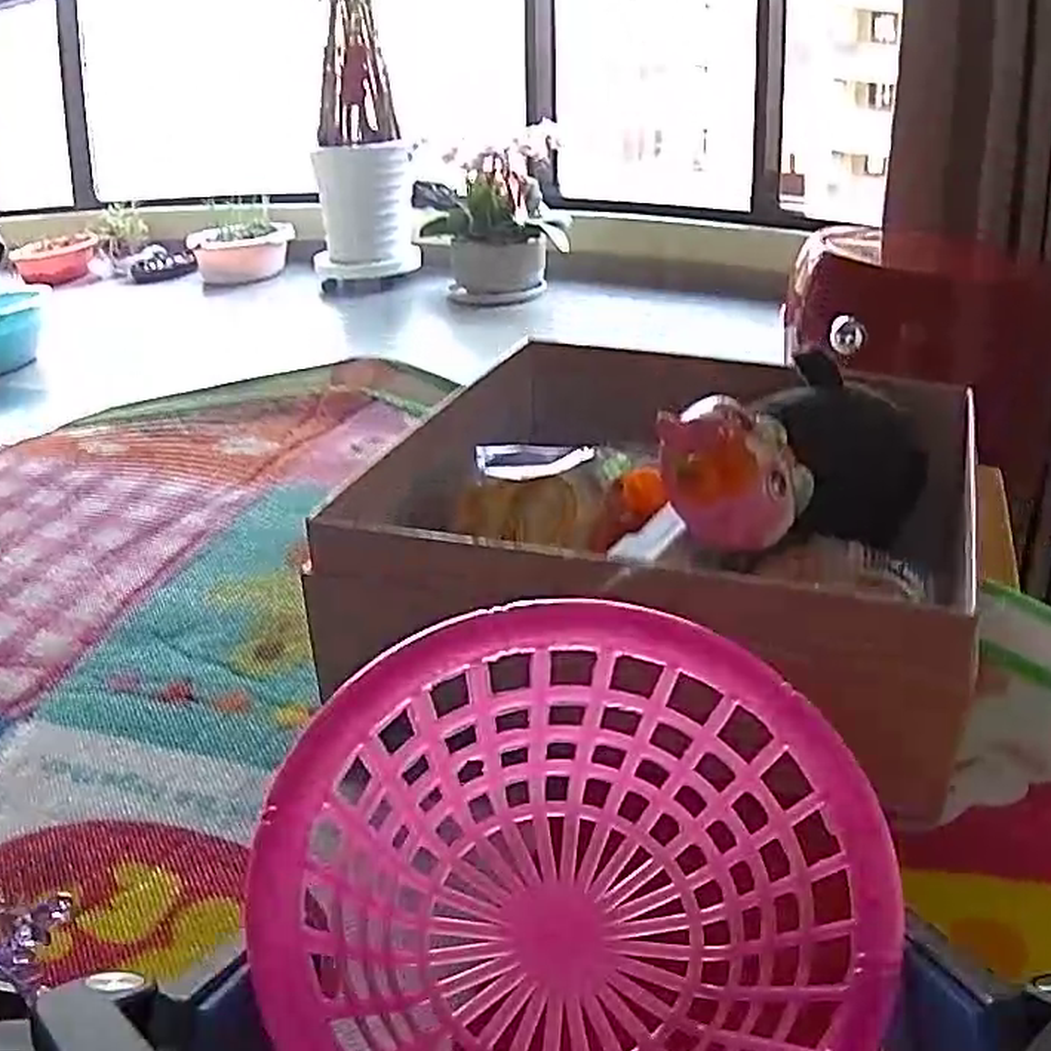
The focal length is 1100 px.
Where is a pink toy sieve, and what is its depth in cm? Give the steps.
Location: (574, 897)
Edges: (248, 947), (899, 883)
Apparent size = √((899 - 248)² + (947 - 883)²) = 654 px
True size ≈ 7.4 cm
Distance from the camera = focal length × true size / apparent size = 1100 × 7.4 / 654 = 12.4 cm
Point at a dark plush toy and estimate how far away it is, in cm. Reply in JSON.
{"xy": [854, 442], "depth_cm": 40.0}
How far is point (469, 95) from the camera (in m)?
3.083
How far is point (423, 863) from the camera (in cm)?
12.9
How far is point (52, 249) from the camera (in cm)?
344.5
